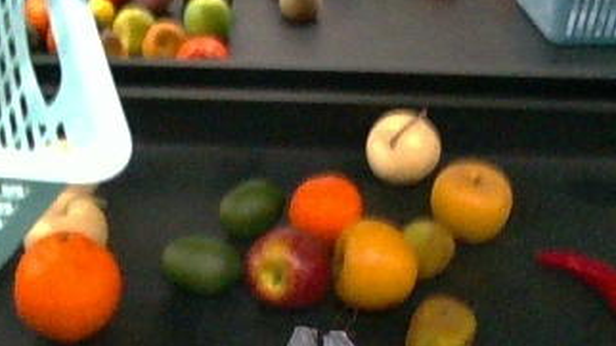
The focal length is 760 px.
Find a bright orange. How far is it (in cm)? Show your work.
Pixel: (69, 278)
Edge pixels: (43, 335), (90, 239)
Size in the image = √((90 − 43)² + (335 − 239)²) = 107 px
Physical size ≈ 9.5 cm
Depth = focal length × physical size / size in the image = 760 × 9.5 / 107 = 67.5 cm
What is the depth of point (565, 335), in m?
0.709
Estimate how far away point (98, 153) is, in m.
0.360
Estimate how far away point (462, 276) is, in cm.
78.4
